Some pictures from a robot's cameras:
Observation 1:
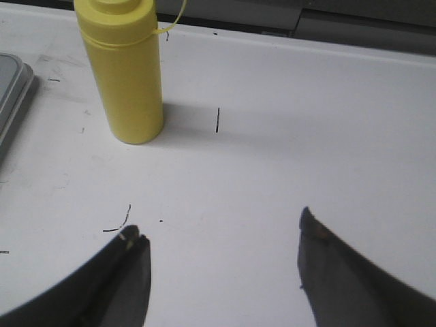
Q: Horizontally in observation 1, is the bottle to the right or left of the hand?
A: left
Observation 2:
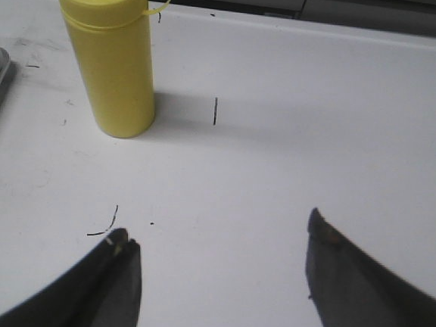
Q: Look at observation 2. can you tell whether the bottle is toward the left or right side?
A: left
